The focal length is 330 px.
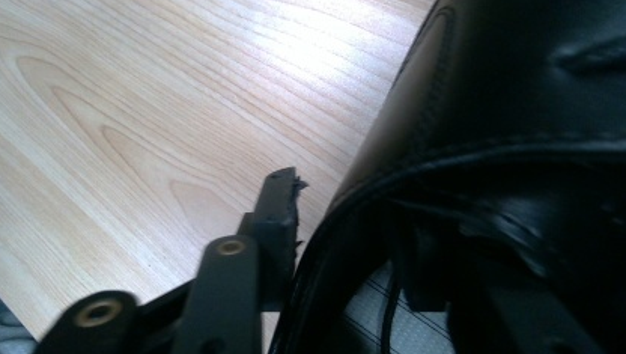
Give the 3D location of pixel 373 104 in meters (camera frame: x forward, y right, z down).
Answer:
(0.152, 0.028, -0.034)

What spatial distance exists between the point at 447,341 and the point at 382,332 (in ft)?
0.081

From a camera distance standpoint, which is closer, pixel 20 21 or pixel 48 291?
pixel 48 291

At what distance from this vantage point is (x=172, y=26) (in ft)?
0.608

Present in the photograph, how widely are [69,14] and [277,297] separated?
0.771ft

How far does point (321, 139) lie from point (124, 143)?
11.7 cm

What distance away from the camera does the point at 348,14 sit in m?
0.158

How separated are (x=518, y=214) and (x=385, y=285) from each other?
7.6 cm

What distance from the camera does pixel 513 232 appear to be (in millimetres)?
61

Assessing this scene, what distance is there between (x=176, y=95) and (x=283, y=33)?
0.223 ft

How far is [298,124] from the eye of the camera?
161 millimetres

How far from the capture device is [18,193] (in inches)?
8.12

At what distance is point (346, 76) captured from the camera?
0.156 meters

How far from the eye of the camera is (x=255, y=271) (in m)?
0.065

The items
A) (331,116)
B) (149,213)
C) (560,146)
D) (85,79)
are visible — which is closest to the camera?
(560,146)

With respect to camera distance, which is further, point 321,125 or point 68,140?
point 68,140

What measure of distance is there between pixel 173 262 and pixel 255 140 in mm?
78

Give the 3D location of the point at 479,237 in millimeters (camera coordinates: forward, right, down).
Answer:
(70, 36, 13)

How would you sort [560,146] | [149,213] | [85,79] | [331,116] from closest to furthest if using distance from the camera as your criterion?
[560,146] → [331,116] → [149,213] → [85,79]

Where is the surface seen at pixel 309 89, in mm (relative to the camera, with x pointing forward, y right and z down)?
(160, -2, -43)

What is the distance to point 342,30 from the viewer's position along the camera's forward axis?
0.158 m

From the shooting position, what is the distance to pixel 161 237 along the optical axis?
0.577 ft

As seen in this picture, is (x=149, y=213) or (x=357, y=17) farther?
(x=149, y=213)
